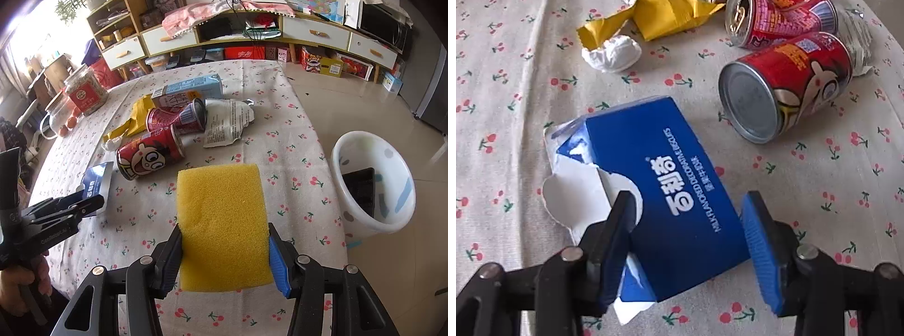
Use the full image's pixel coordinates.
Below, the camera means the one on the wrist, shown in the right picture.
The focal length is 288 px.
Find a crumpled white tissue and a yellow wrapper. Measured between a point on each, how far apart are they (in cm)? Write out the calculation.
Crumpled white tissue: at (614, 53), depth: about 17.0 cm
Yellow wrapper: at (660, 0), depth: about 21.4 cm
Difference across the image: about 6.1 cm
Depth difference = 21.4 - 17.0 = 4.4 cm
Total distance = sqrt(difference across the image^2 + depth difference^2) = sqrt(6.1^2 + 4.4^2) = 7.5 cm
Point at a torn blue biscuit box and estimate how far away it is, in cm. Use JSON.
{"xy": [667, 203], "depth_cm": 11.2}
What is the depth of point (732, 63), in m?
0.155
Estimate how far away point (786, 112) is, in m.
0.145
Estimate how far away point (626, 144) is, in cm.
12.2
